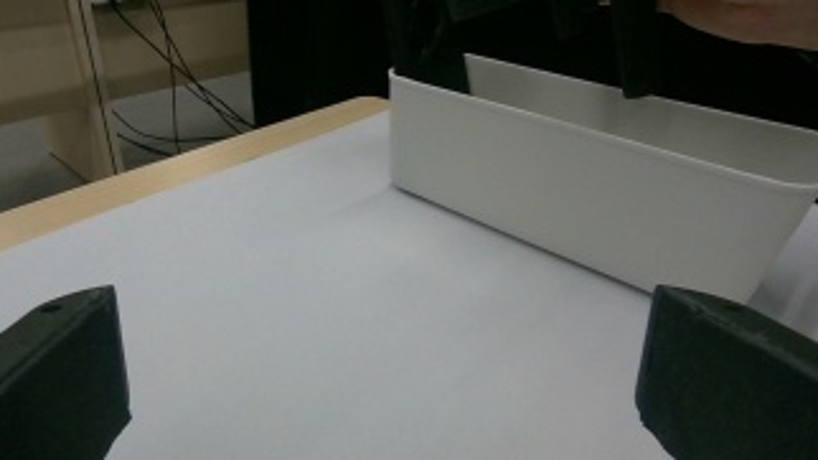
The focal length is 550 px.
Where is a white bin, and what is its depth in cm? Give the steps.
Position in the image: (661, 189)
Edge pixels: (392, 135), (796, 225)
Apparent span = √((796 − 392)² + (225 − 135)²) = 414 px
True span ≈ 25.7 cm
Depth = focal length × true span / apparent span = 550 × 25.7 / 414 = 34.1 cm
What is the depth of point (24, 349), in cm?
6.9
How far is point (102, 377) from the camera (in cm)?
8.2
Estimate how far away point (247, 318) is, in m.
0.33
